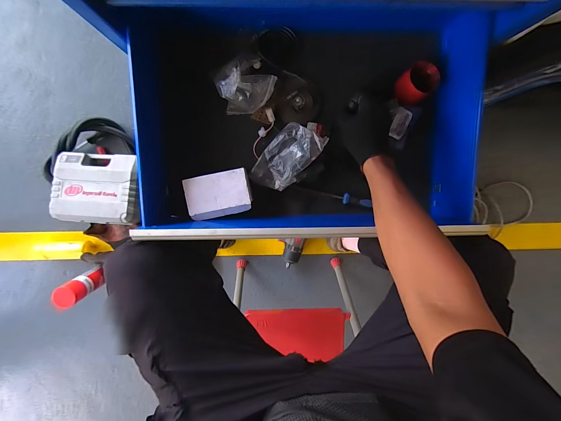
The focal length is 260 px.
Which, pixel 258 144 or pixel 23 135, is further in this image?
pixel 23 135

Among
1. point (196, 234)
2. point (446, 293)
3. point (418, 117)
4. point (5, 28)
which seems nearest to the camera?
point (446, 293)

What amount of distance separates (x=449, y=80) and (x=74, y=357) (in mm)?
1488

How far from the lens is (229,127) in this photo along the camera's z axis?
1.946 feet

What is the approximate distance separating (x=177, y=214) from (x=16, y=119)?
857mm

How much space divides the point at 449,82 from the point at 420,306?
1.470 feet

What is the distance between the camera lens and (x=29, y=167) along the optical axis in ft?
3.015

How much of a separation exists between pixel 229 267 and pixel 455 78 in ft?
2.724

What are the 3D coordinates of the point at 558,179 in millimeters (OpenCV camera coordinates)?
(1309, -144, 1224)

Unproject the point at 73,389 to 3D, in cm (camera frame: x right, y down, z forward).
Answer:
(-81.2, 69.9, 102.1)

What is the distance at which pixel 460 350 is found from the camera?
237 mm

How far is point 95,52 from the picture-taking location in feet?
2.931

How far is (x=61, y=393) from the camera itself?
3.331 ft

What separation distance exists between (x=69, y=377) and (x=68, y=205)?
0.722 metres

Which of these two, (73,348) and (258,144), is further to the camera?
(73,348)

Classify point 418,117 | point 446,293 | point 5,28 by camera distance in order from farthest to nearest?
point 5,28 > point 418,117 > point 446,293

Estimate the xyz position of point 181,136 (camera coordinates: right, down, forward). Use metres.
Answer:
(-0.210, -0.158, 0.555)

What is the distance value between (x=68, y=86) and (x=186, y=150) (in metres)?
0.710

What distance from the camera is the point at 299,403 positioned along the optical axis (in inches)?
15.47

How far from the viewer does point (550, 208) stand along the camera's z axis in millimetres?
1269

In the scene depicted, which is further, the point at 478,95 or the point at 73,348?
the point at 73,348

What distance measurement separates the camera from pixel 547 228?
106.9 cm

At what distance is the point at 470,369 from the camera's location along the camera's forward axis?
0.726 ft
